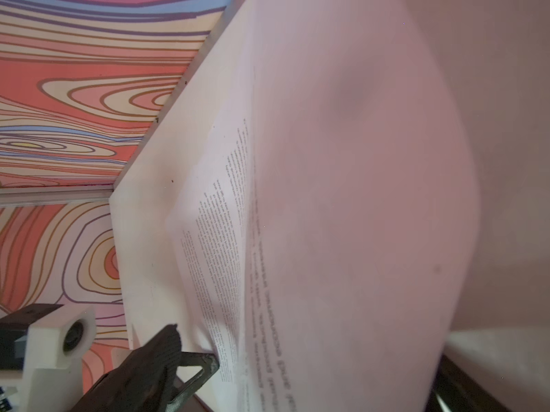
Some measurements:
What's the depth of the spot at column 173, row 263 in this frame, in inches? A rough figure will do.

12 in

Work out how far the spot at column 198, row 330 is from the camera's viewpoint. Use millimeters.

258 mm

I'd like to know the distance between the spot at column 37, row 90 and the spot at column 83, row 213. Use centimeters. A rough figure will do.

47 cm

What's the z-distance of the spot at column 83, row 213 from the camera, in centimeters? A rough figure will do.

64 cm

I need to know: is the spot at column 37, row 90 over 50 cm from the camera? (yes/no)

no

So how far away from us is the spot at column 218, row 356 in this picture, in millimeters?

225 mm

